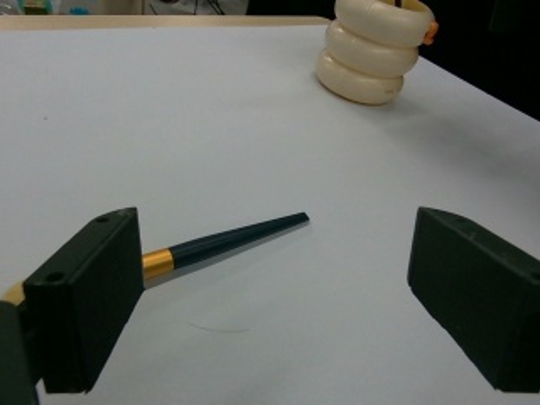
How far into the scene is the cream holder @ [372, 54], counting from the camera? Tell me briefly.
The cream holder @ [372, 54] sits 14.7 inches from the camera.
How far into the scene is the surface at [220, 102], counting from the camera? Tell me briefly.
The surface at [220, 102] sits 13.7 inches from the camera.
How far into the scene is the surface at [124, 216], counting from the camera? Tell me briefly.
The surface at [124, 216] sits 3.5 inches from the camera.
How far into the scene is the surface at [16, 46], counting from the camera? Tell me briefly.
The surface at [16, 46] sits 12.9 inches from the camera.
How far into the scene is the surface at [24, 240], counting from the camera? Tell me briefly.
The surface at [24, 240] sits 7.5 inches from the camera.
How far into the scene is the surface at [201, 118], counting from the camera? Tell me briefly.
The surface at [201, 118] sits 12.5 inches from the camera.
